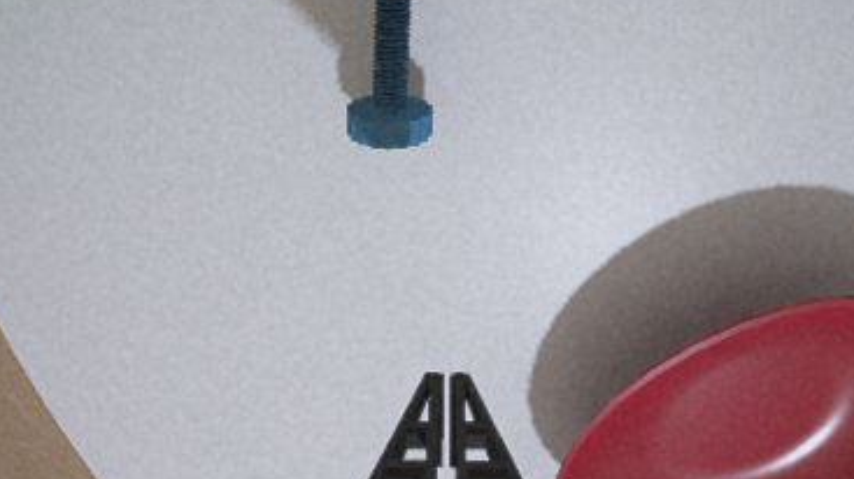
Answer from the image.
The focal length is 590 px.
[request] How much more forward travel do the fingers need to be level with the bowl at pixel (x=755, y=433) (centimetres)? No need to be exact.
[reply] 6
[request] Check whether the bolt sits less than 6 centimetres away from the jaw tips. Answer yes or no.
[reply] No.
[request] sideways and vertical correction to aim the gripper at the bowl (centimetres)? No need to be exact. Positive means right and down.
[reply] (14, 11)
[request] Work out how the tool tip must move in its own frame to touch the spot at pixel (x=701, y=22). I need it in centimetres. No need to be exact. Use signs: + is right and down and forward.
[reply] (7, -7, 7)
